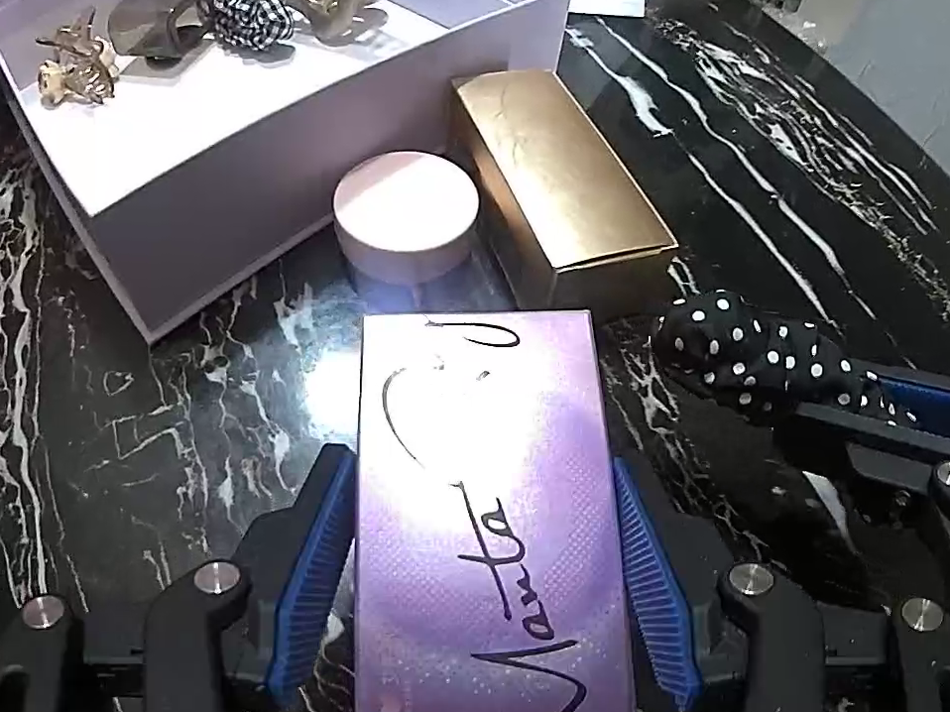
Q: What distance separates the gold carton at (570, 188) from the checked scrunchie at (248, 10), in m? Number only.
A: 0.196
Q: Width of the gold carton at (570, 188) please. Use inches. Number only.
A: 2.2
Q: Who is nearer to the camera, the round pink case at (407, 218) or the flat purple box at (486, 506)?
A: flat purple box
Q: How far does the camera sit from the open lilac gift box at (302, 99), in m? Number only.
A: 0.178
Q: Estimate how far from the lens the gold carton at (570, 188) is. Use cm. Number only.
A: 19.3
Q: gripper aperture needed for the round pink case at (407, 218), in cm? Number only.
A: 4.8
